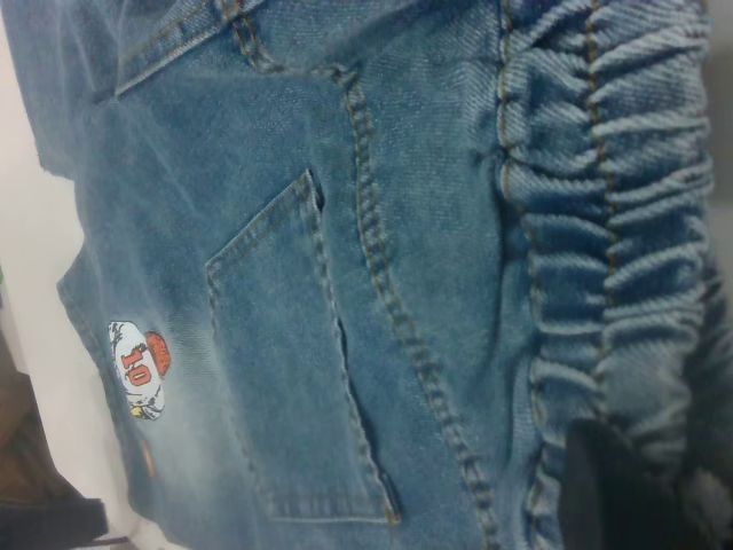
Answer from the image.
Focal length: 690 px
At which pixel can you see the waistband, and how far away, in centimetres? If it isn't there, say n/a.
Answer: (619, 230), 15 cm
